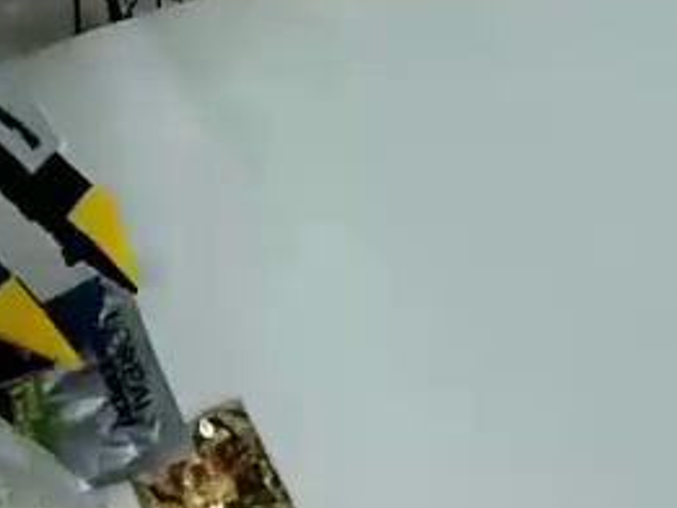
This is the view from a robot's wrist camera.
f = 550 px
The 3D distance between the surface at (237, 50) and the surface at (452, 239) comes to 245 millimetres.
Out of the surface at (237, 50) and the surface at (92, 387), the one further from the camera is the surface at (237, 50).
Comparing the surface at (509, 47) and the surface at (359, 278), the smaller distance from the camera belongs to the surface at (359, 278).
The distance from the camera to the surface at (143, 294) is 282 millimetres.
